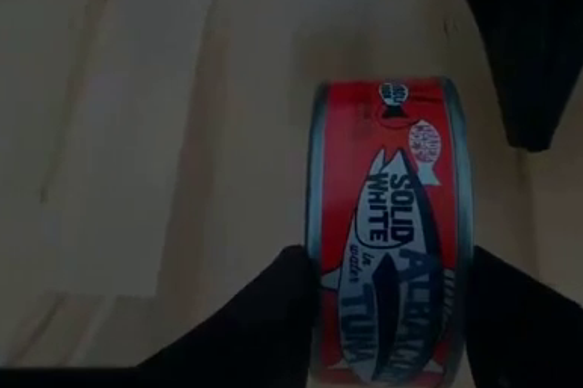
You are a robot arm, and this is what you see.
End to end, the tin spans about 67 mm.
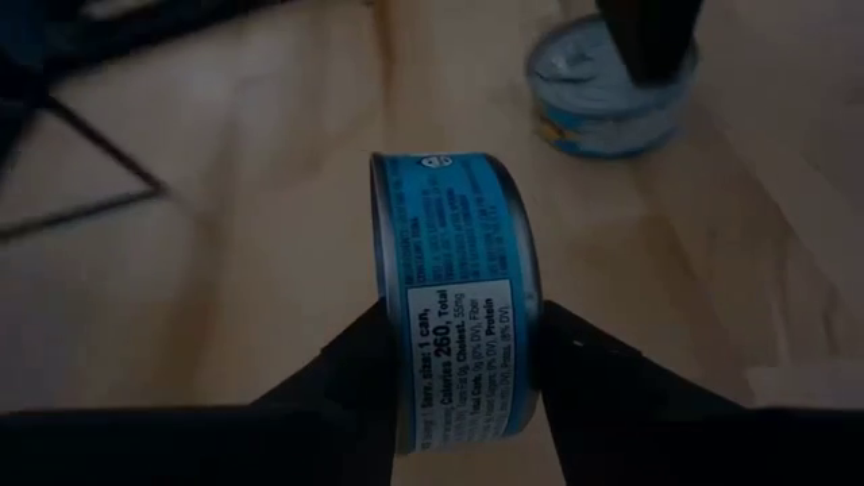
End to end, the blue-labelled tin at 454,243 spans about 72 mm.
